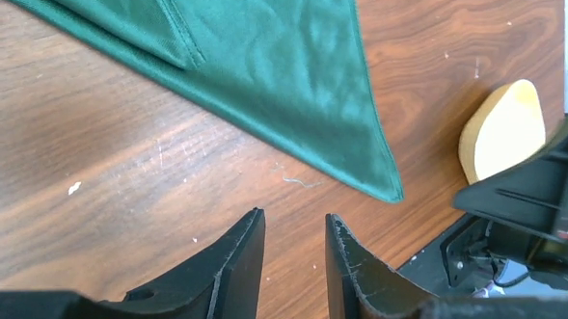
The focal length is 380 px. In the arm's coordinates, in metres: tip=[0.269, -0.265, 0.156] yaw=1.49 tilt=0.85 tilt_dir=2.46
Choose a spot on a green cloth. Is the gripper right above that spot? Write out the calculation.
Green cloth: pixel (234, 14)
Spot straight below the gripper: (189, 163)
Gap right in the image ≈ 0.035 m
Gap up in the image ≈ 0.104 m
Image right, in the arm's axes = (cos(yaw), sin(yaw)) = (cos(1.49), sin(1.49)) = (0.081, 0.997)
Image up, in the arm's axes = (-sin(yaw), cos(yaw)) = (-0.997, 0.081)
Move = gap right × image right + gap up × image up = 0.035 × (0.081, 0.997) + 0.104 × (-0.997, 0.081) = (-0.101, 0.043) m
New position = tip + move = (0.269, -0.265) + (-0.101, 0.043) = (0.168, -0.222) m
Length of the move = √((-0.101)² + 0.043²) = 0.110 m
Lined up (within 0.02 m)? 0.110 ≥ 0.02, so no
